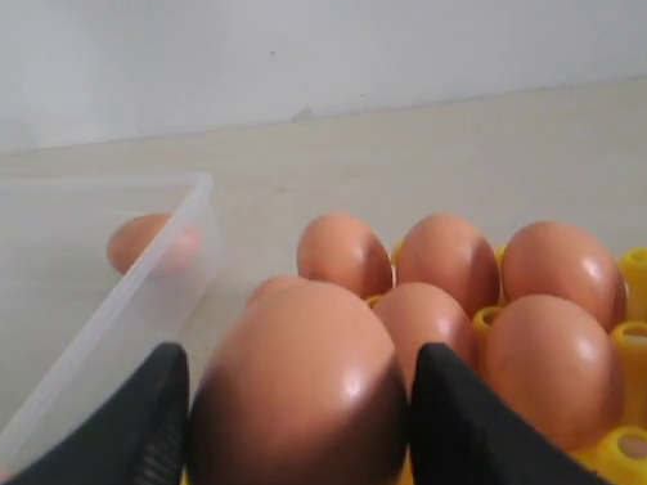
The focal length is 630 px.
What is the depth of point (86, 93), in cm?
61.0
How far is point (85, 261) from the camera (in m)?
0.444
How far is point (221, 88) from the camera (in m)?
0.569
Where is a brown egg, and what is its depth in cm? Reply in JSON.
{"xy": [299, 423], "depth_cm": 9.8}
